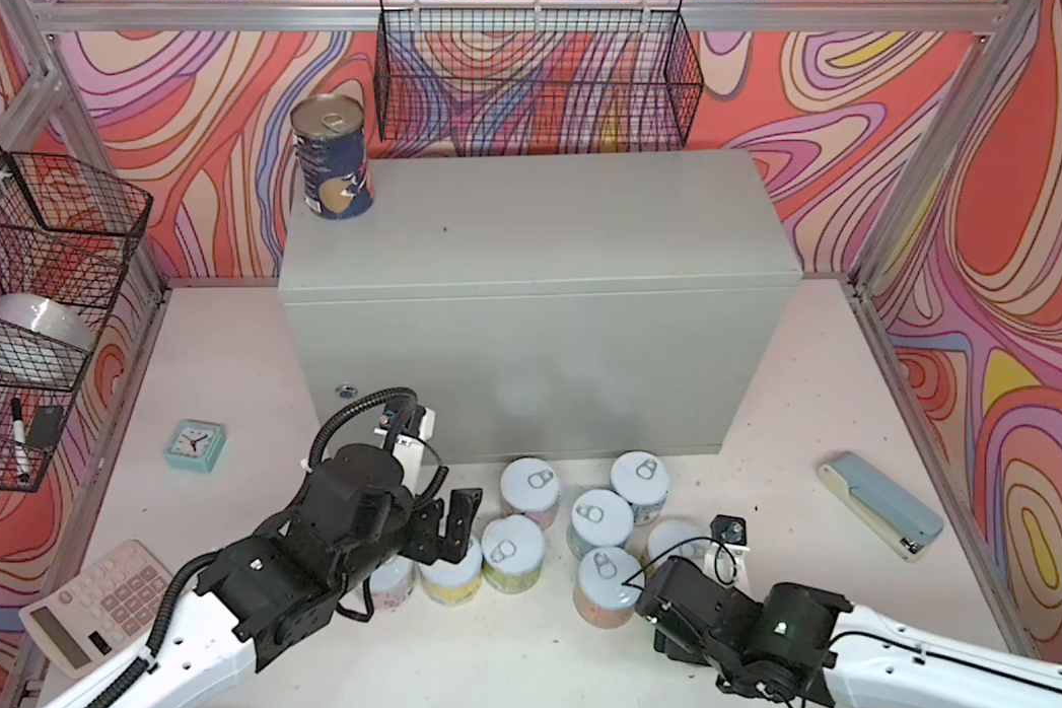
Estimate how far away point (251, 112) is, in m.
1.040
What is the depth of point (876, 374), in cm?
113.3
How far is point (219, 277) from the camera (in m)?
1.268
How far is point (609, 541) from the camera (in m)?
0.889
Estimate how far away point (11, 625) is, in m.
0.828
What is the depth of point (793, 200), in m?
1.174
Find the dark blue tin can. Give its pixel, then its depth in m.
(329, 129), 0.734 m
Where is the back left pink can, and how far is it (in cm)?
(529, 486), 92.9 cm
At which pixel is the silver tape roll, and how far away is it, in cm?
(36, 337), 71.3 cm
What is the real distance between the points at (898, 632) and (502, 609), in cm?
45.4
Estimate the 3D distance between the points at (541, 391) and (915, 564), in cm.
51.6
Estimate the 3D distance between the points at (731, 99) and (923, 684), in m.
0.794
